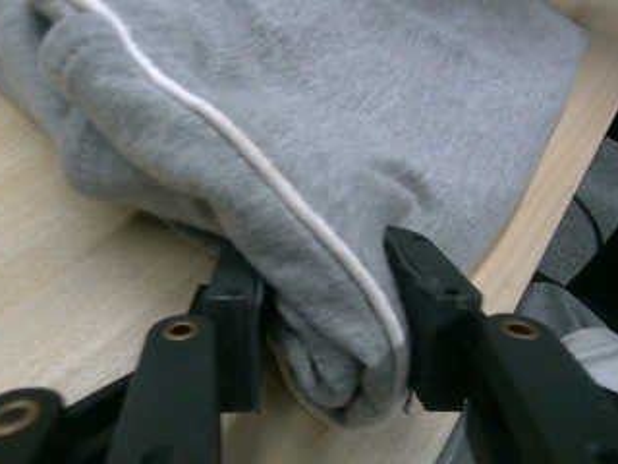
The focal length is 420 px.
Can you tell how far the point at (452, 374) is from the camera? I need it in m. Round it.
0.08
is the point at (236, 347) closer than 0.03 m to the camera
No
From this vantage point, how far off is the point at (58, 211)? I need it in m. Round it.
0.11
